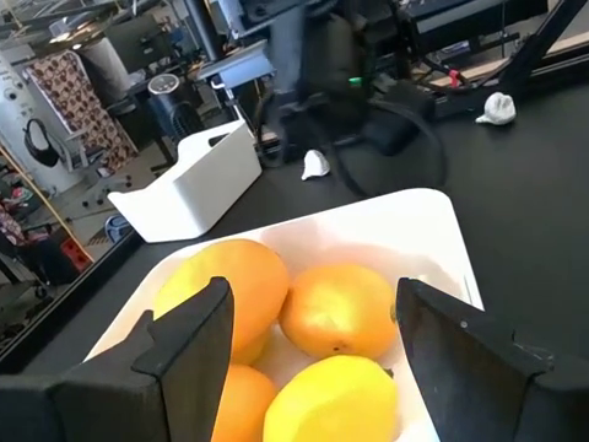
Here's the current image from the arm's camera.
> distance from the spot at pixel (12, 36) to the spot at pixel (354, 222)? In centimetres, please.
In the real scene, the spot at pixel (12, 36) and the spot at pixel (354, 222) are separated by 530.4 cm, point to point.
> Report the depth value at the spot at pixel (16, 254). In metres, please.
The spot at pixel (16, 254) is at a depth of 2.742 m.
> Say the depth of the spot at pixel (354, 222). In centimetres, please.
The depth of the spot at pixel (354, 222) is 23.1 cm.
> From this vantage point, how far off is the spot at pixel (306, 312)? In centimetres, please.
Relative to the camera, the spot at pixel (306, 312) sits at a depth of 22.2 cm.
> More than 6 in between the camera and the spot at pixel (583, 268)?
Yes.
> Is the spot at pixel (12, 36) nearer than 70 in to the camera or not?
No.
